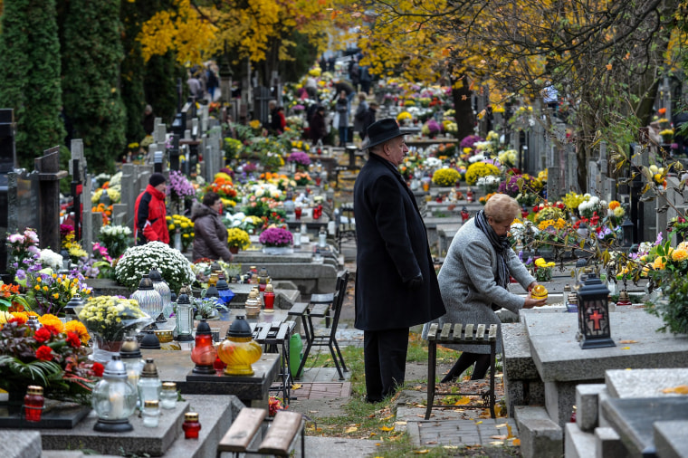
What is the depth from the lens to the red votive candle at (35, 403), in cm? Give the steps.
Edge pixels: (34, 385), (33, 421)
Actual size across the view ≈ 19.0 cm
Size in pixels = √((34 − 33)² + (421 − 385)²) = 36 px
Focal length ≈ 2200 px
Distance = focal length × actual size / size in pixels = 2200 × 19.0 / 36 = 1161.1 cm
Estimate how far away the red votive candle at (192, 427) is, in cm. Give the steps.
Edge pixels: (191, 412), (191, 439)
Actual size across the view ≈ 14.5 cm
Size in pixels = 439 − 412 = 27 px
Distance = focal length × actual size / size in pixels = 2200 × 14.5 / 27 = 1181.5 cm
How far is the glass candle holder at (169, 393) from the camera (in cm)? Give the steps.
Edge pixels: (169, 381), (169, 409)
Actual size across the view ≈ 15.3 cm
Size in pixels = 409 − 381 = 28 px
Distance = focal length × actual size / size in pixels = 2200 × 15.3 / 28 = 1202.1 cm
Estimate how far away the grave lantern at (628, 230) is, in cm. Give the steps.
Edge pixels: (627, 217), (627, 247)
Actual size across the view ≈ 32.1 cm
Size in pixels = 247 − 217 = 30 px
Distance = focal length × actual size / size in pixels = 2200 × 32.1 / 30 = 2354.0 cm
